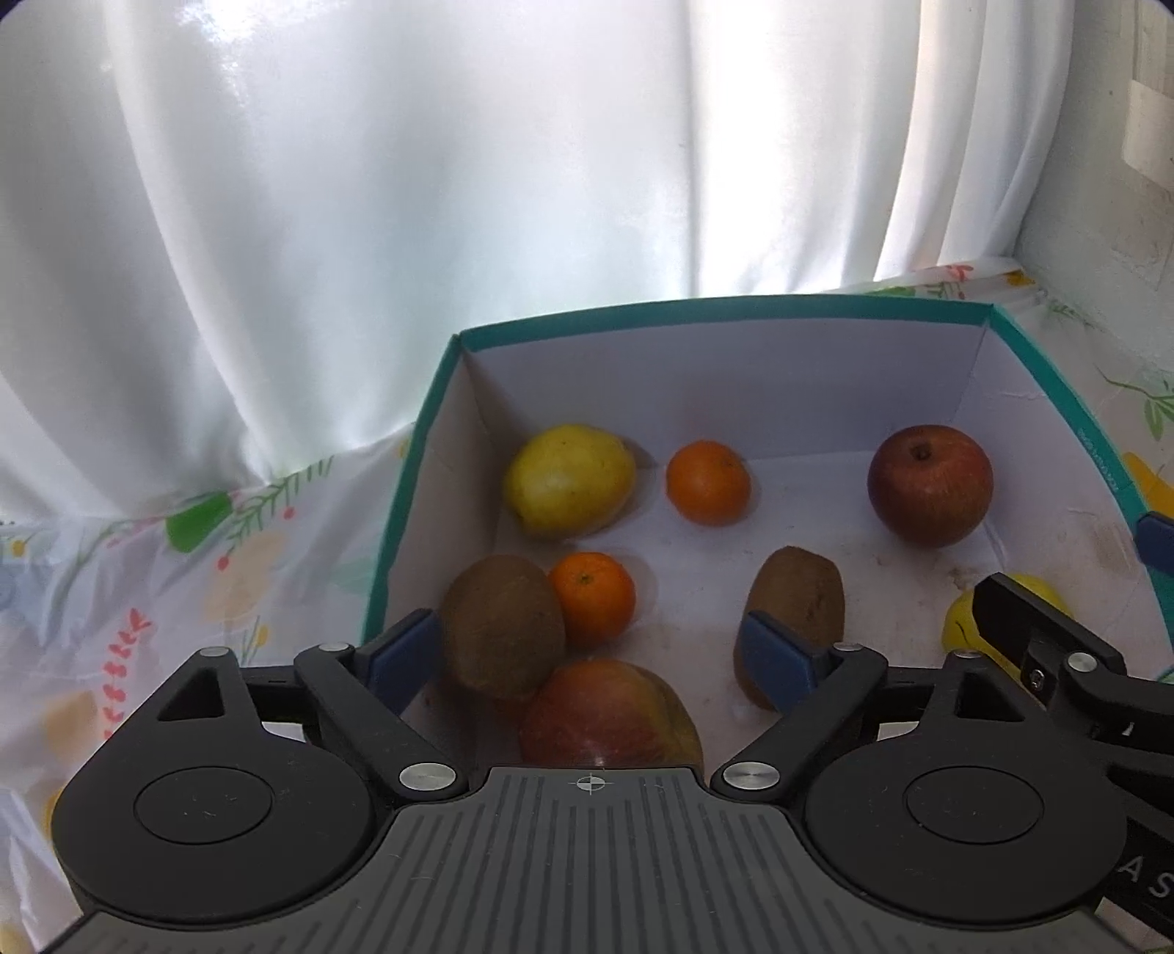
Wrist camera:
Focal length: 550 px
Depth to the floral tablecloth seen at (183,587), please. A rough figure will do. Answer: about 0.30 m
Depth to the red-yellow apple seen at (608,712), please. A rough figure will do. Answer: about 0.16 m
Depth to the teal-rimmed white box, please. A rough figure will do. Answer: about 0.24 m
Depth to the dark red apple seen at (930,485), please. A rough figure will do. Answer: about 0.22 m
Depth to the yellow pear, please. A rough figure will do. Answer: about 0.26 m
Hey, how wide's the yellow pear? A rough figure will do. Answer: about 0.06 m
